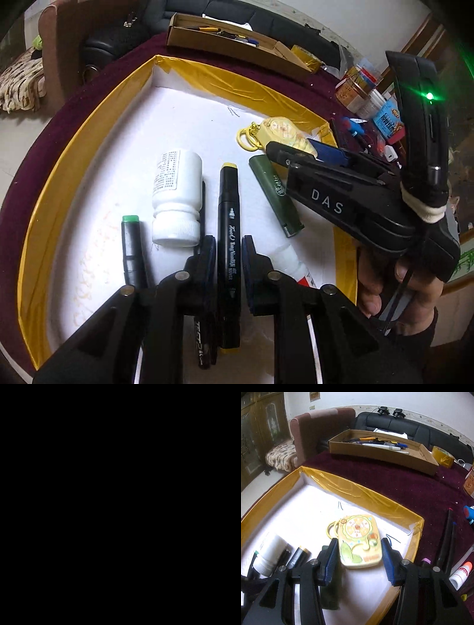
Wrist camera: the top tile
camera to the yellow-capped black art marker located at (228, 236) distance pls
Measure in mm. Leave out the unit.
118
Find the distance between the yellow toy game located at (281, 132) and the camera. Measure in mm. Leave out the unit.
166
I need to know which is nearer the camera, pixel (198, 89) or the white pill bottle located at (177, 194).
white pill bottle located at (177, 194)
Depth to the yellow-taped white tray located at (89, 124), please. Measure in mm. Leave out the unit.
92
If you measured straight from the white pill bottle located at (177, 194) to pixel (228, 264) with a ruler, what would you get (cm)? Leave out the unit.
5.4
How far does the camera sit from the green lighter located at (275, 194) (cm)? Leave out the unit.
15.3
